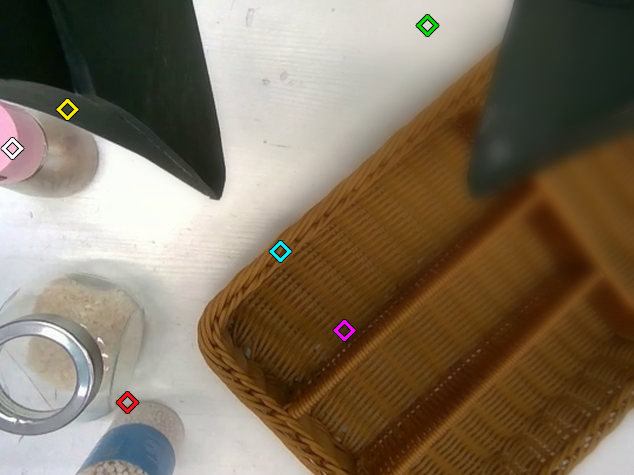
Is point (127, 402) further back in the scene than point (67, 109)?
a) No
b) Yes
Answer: b)
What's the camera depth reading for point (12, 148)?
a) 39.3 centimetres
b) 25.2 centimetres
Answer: b)
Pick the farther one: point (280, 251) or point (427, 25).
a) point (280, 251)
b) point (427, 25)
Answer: b)
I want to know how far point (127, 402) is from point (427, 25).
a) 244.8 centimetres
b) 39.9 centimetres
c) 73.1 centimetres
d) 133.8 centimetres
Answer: b)
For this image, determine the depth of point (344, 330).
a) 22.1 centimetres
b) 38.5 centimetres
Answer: b)
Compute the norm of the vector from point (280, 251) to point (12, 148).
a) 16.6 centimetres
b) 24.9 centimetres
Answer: a)
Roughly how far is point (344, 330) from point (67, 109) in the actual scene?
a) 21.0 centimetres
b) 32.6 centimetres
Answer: b)
